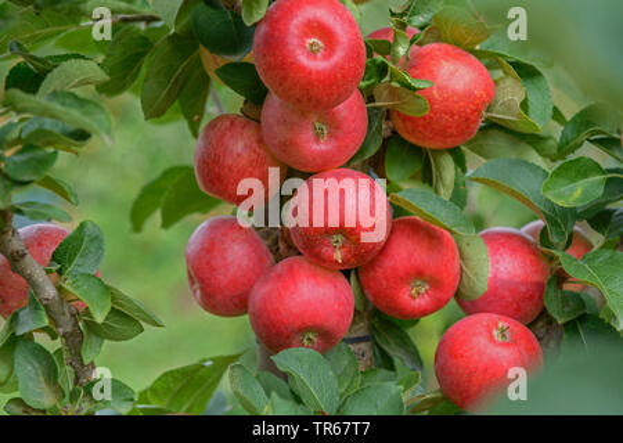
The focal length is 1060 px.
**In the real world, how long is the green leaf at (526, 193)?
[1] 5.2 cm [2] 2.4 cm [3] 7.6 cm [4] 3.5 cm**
[3] 7.6 cm

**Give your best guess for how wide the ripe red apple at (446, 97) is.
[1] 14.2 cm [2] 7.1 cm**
[2] 7.1 cm

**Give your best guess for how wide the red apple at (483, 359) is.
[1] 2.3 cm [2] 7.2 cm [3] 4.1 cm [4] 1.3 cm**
[2] 7.2 cm

